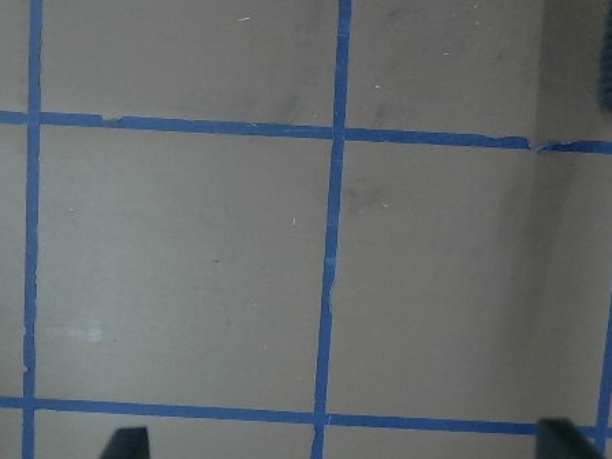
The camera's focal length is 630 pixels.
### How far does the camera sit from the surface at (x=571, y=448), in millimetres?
131 mm

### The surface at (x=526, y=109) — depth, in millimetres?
507 mm

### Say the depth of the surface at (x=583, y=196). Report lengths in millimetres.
518 mm

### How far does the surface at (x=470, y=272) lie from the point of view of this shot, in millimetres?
525 mm

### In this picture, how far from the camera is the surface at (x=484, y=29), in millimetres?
498 mm

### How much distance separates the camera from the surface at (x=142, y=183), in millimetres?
509 mm

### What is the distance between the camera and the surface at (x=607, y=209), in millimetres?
520 mm

